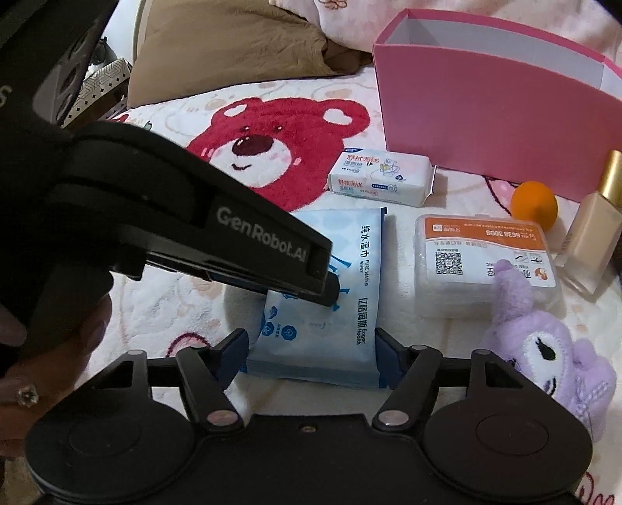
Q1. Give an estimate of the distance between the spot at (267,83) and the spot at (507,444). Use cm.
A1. 49.0 cm.

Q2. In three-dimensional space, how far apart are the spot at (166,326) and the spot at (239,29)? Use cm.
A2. 47.5 cm.

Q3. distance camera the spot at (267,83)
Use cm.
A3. 38.6 cm.

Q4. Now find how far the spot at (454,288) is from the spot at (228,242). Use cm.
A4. 12.6 cm.

